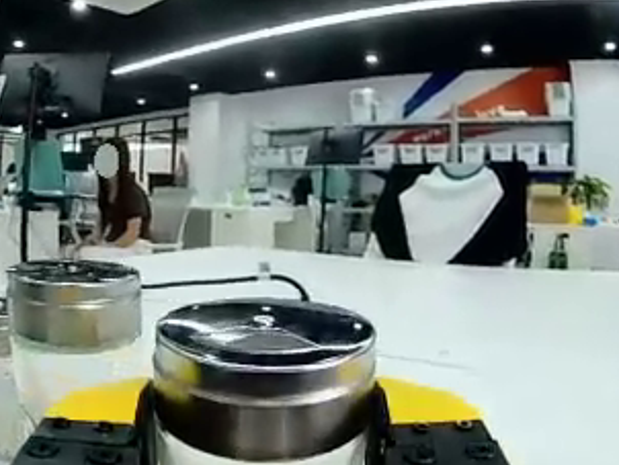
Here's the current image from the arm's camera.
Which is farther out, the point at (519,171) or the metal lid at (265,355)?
The point at (519,171)

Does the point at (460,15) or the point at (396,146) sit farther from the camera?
The point at (396,146)

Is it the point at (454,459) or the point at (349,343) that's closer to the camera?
The point at (454,459)

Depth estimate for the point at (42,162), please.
1.69 m

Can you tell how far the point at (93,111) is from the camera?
1.81 m

